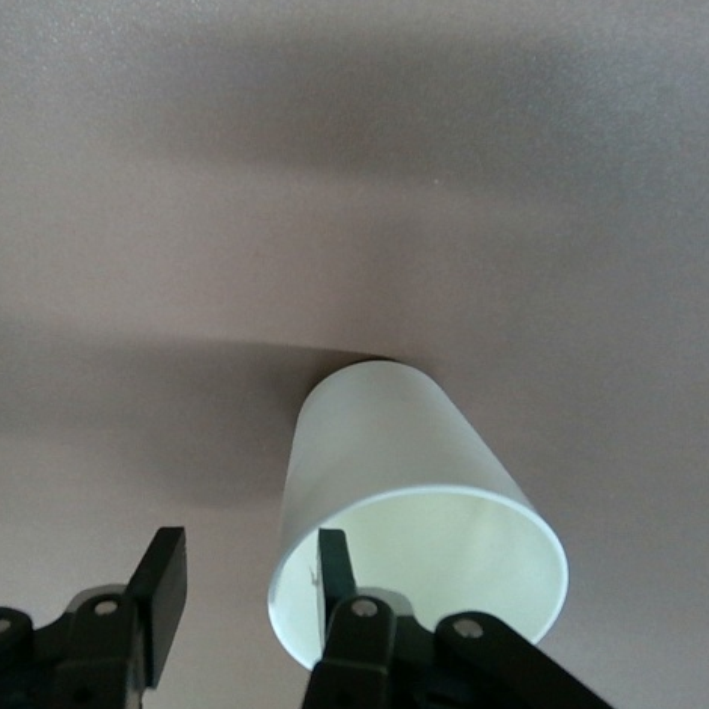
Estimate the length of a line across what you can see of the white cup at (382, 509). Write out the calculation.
Actual span ≈ 5.9 cm
Opposite edges: (283, 521), (522, 493)
Span in pixels = sqrt((522 - 283)^2 + (521 - 493)^2) = 241 px
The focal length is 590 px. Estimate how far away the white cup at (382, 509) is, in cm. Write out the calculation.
Depth = focal length * actual span / span in pixels = 590 * 5.9 / 241 = 14.4 cm
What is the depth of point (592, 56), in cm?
16.6
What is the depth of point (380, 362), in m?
0.208
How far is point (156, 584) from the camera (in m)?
0.133
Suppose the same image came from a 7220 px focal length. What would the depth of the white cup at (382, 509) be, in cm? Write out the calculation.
Depth = focal length * actual span / span in pixels = 7220 * 5.9 / 241 = 176.8 cm
